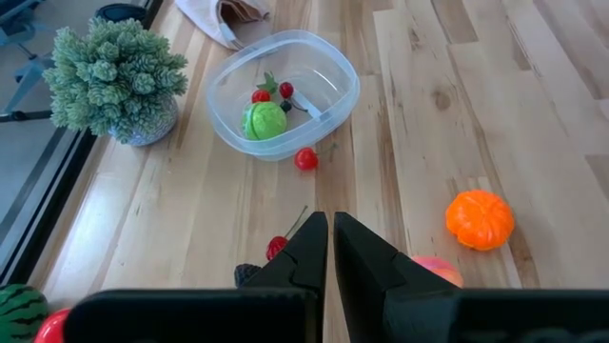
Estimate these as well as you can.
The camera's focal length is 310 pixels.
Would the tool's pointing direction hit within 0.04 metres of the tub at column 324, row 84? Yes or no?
Yes.

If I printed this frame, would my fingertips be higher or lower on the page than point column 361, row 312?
Higher.

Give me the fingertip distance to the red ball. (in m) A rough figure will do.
About 0.24 metres.

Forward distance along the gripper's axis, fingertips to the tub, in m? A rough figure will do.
About 0.34 metres.

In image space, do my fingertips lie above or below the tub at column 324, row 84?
Below.

